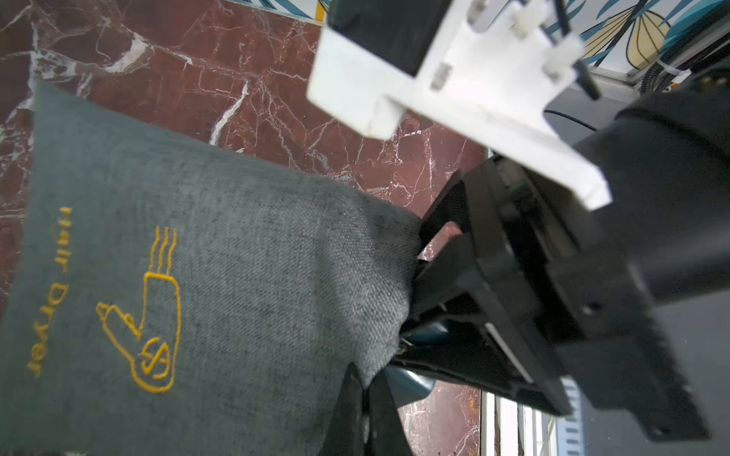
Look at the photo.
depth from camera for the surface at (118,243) 12.6 cm
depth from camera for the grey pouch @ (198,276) 11.5 cm
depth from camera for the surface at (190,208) 11.7 cm
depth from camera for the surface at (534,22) 6.5 cm
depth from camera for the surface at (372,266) 9.4 cm
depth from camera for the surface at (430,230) 13.6 cm
